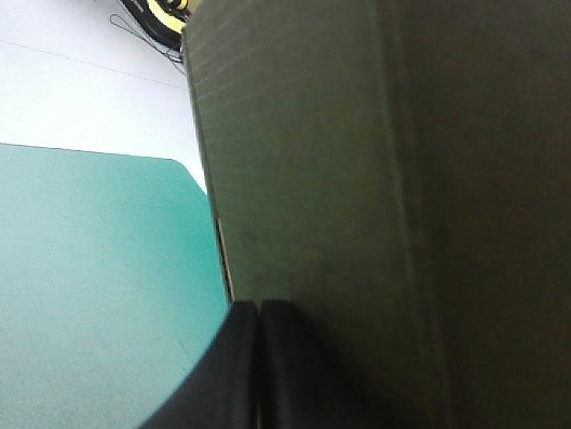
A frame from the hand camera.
Give me the depth of the surface at column 82, row 7. Report lengths in cm. -> It's about 316.8 cm away.
Give the depth of the surface at column 7, row 216 relative to the camera. Report lengths in cm. -> Somewhere near 59.6 cm.
What depth does the camera see the surface at column 72, row 332 at, in cm? -> Around 54.9 cm.
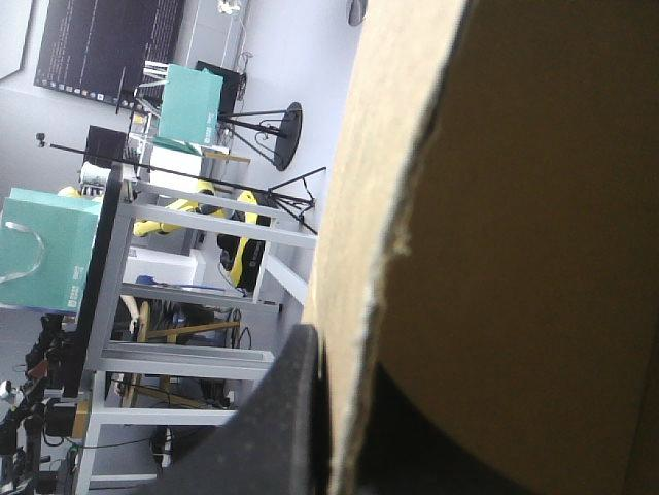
Give me the depth of the surface at column 102, row 258. Report lengths in cm. -> It's about 171.4 cm away.
Give the depth of the surface at column 271, row 125 relative to the camera. Report lengths in cm. -> Somewhere near 380.1 cm.
What depth does the camera see the surface at column 243, row 277 at, in cm? -> Around 343.3 cm.
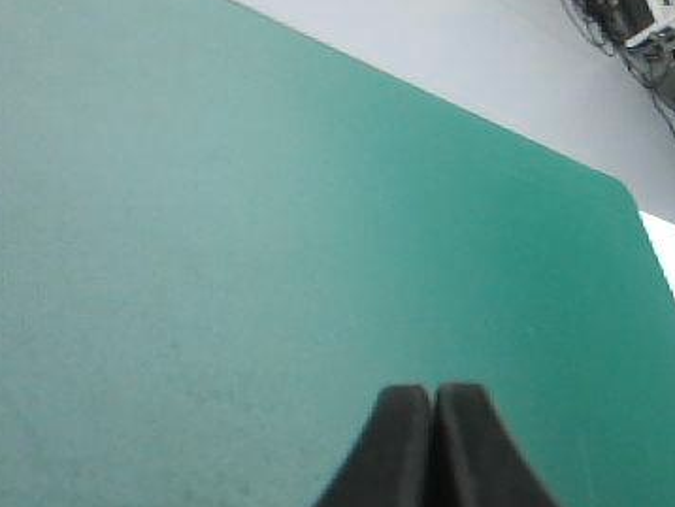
Give me the depth of the surface at column 234, row 379. Report lengths in cm. -> It's about 46.0 cm away.
Give the depth of the surface at column 444, row 25 relative to the camera. Report lengths in cm. -> Somewhere near 265.6 cm.
What depth does the camera see the surface at column 238, row 196 at, in cm? -> Around 52.2 cm.
